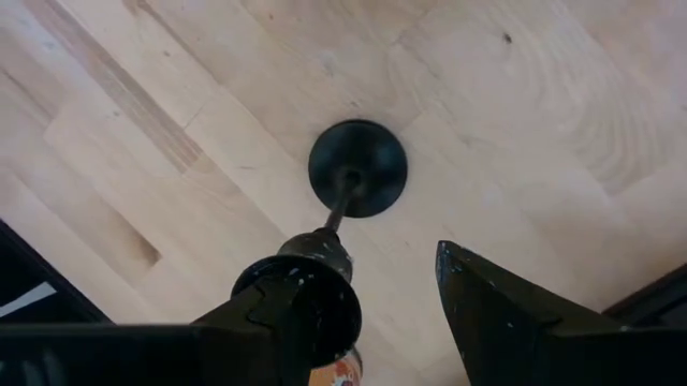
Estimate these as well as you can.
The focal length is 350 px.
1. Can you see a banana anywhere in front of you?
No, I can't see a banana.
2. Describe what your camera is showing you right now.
I'm looking at a pale wooden surface made of joined strips. A dark object with a thin stem and an open, rimmed end is close to my gripper, with a bit of something orange showing below it. The dark jaws of my gripper are along the bottom edge.
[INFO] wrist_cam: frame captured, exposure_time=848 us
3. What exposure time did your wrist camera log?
The logged exposure time was 848 us.
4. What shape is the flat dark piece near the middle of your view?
Round, like a disc.
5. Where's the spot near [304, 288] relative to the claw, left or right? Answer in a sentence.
It's left for the spot near [304, 288].
